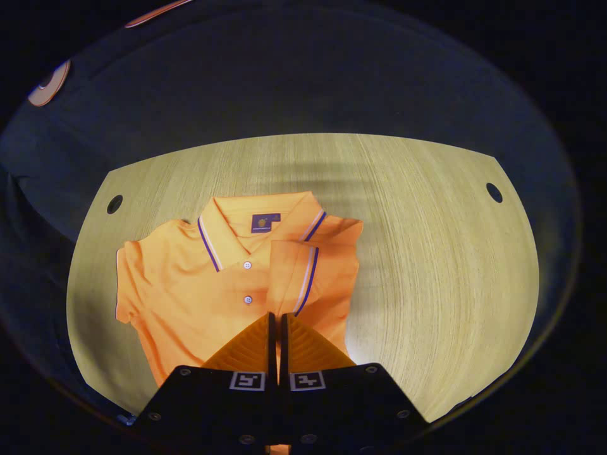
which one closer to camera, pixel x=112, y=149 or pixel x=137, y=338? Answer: Pixel x=137, y=338
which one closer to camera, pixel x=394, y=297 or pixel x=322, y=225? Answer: Pixel x=394, y=297
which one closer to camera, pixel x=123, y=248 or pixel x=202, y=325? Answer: Pixel x=202, y=325
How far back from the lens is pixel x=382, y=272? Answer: Around 22.4 cm
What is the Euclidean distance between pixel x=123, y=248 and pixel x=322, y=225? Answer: Around 32.7 cm
